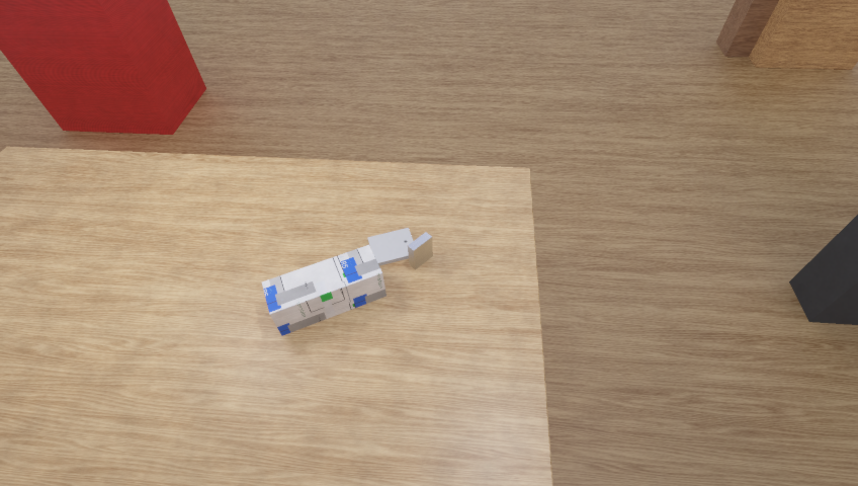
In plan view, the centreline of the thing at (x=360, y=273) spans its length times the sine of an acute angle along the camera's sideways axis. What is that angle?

68 deg

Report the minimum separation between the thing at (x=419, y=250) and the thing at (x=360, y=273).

7.5 centimetres

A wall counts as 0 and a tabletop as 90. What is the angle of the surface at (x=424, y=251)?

0 deg

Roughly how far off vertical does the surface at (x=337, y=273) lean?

90 deg

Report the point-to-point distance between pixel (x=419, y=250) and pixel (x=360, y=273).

14.3 centimetres

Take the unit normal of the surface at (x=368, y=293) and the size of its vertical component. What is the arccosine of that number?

90 deg

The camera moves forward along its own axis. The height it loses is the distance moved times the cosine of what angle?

40 deg

